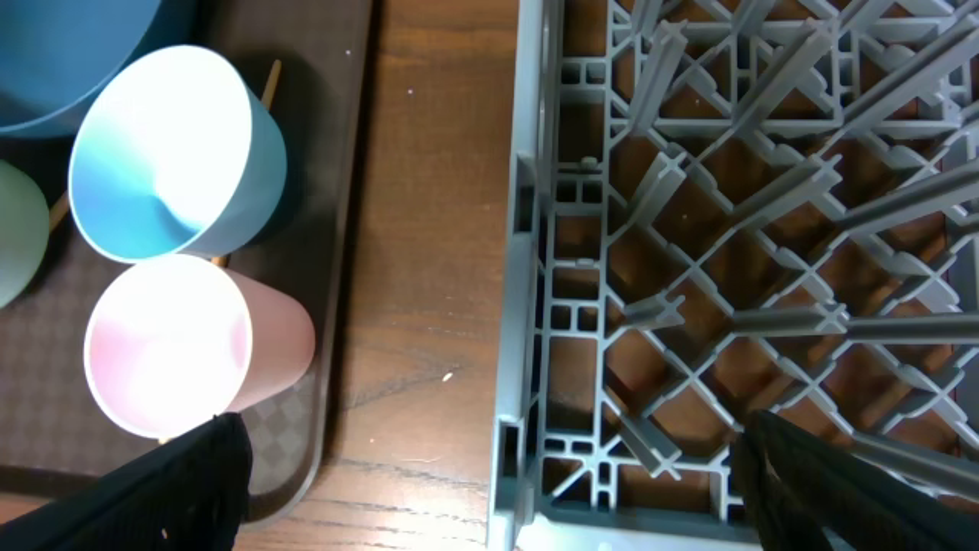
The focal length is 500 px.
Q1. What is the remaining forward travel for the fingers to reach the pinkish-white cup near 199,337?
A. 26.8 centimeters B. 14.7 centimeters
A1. B

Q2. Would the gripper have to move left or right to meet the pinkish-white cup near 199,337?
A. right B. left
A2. B

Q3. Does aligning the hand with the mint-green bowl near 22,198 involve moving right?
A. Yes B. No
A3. B

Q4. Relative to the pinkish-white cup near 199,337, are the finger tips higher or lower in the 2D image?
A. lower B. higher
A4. A

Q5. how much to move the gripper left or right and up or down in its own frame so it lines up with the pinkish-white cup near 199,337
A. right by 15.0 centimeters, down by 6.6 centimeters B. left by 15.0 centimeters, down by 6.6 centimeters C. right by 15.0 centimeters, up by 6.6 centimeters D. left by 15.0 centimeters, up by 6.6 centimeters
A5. B

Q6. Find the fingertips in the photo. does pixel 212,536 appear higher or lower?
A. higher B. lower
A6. B

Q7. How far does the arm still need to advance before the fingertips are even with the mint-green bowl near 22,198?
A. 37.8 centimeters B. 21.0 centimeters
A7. B

